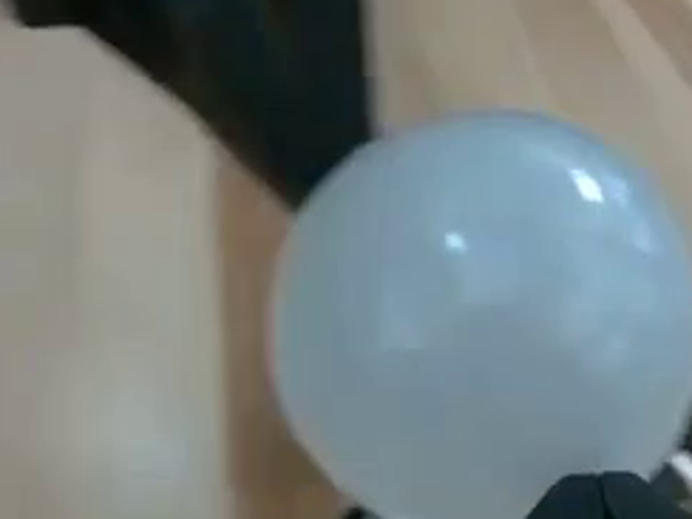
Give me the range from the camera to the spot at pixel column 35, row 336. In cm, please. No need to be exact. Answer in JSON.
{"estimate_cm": 30}
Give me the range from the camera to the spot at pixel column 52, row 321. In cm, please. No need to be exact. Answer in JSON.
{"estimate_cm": 31}
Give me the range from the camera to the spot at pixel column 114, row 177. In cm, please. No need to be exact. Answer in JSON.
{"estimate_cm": 36}
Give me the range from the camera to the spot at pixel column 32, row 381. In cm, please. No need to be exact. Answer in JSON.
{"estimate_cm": 29}
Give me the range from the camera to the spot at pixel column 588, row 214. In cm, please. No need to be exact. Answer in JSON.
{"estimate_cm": 12}
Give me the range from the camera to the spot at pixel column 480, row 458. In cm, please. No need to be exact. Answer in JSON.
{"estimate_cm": 12}
